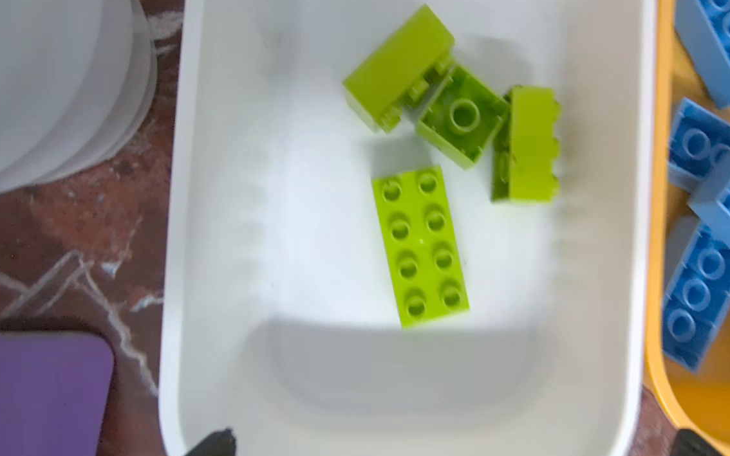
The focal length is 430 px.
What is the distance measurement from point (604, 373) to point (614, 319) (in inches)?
0.82

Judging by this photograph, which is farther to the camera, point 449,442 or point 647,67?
point 449,442

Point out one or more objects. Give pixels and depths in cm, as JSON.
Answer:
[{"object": "white tub", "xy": [304, 27], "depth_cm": 21.1}]

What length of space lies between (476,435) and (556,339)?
5.6 cm

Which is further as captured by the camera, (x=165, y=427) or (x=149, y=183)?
(x=149, y=183)

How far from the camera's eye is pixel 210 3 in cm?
15.4

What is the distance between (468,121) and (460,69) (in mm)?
22

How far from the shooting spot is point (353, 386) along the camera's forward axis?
0.696 ft

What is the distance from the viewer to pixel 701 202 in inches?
6.57

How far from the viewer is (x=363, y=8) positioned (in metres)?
0.209

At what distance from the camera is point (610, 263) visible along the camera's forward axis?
160mm

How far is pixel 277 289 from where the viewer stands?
0.213 metres

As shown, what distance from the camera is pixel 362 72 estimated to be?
180 mm

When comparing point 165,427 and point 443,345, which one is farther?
point 443,345

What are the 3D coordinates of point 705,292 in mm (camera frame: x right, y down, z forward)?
(164, 30, 182)

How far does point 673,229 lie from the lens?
0.651 feet

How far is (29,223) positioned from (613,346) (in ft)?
0.825

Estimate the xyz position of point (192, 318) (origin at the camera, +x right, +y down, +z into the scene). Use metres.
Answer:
(-0.054, 0.027, 0.157)
